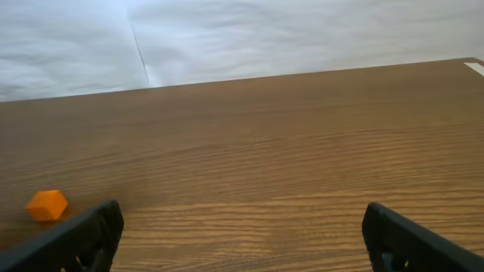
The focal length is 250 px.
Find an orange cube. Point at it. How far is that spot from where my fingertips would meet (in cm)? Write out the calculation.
Where the fingertips would meet: pixel (241, 214), depth ≈ 9.9 cm
Orange cube: pixel (47, 205), depth ≈ 29.8 cm
Forward = object depth − fingertip depth = 29.8 − 9.9 = 19.9 cm
Right of the fingertips ≈ -23.5 cm
Down from the fingertips ≈ 5.0 cm
Total distance = √(forward² + right² + down²) = √(19.9² + (-23.5)² + 5.0²) = 31.2 cm
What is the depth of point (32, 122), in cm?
53.8
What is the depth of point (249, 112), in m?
0.492
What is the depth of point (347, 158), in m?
0.358
